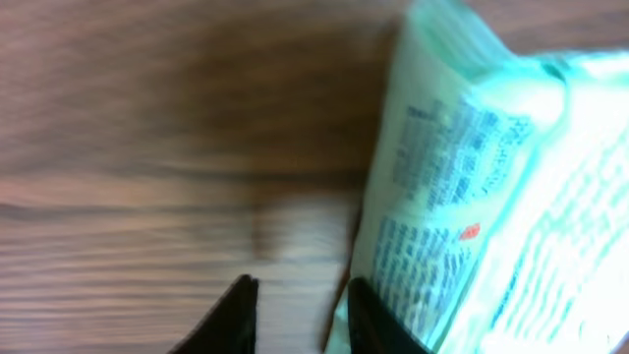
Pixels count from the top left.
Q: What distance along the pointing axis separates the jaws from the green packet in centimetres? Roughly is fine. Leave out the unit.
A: 1
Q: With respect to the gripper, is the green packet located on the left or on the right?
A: right
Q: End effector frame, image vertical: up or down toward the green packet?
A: up
